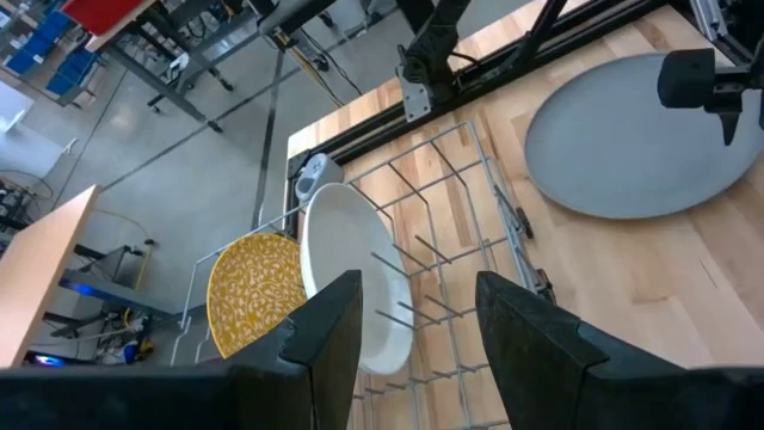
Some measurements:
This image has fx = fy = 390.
- is the white plate seen at (346, 233) more right than the gripper fingers
(yes/no)
= no
- Please estimate how far the white plate seen at (346, 233) lies ahead of the gripper tips along its pointing axis. Measure in centimetres.
= 33.8
